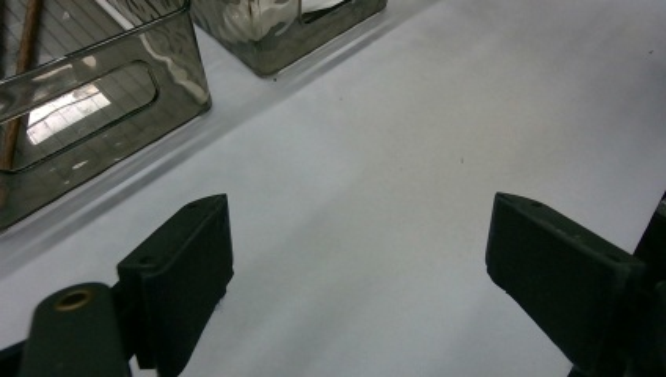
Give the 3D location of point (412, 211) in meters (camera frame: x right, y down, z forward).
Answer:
(0.051, 0.015, 0.215)

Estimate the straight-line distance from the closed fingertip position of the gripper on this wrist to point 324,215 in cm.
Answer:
9.6

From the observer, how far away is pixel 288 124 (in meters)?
0.237

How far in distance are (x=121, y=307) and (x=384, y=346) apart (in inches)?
5.57

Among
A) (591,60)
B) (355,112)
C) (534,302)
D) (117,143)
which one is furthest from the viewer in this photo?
(591,60)

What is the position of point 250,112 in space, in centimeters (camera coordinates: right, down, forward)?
(-5.7, -5.3, 23.9)

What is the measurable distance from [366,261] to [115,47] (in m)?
0.167

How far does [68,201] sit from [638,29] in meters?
0.512

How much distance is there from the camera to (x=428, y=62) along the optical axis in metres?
0.284

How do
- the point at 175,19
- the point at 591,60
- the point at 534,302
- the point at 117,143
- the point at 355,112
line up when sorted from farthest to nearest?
the point at 591,60 → the point at 355,112 → the point at 117,143 → the point at 175,19 → the point at 534,302

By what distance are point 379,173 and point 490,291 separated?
97 millimetres

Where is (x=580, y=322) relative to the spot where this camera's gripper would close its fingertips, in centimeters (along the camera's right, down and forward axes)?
(3.8, 1.9, -4.7)

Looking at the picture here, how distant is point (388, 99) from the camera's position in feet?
0.849

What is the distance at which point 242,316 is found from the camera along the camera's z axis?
0.572 ft

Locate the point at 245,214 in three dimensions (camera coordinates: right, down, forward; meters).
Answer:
(-0.051, 0.016, 0.202)

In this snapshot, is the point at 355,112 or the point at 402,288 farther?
the point at 355,112

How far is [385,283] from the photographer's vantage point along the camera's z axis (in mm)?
191

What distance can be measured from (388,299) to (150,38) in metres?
0.183

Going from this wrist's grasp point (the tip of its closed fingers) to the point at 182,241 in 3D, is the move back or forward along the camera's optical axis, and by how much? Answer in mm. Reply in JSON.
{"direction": "back", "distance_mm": 37}

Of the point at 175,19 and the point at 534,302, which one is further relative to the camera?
the point at 175,19

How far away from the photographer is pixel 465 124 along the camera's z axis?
25.5 cm

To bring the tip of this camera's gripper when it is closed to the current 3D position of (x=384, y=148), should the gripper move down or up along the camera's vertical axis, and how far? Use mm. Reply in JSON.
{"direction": "up", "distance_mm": 34}

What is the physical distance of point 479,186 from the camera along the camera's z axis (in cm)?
23.0

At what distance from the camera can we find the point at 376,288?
18.9 cm

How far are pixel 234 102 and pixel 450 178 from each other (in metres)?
0.159

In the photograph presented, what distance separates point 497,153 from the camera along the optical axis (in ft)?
0.805

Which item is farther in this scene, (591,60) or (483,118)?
(591,60)
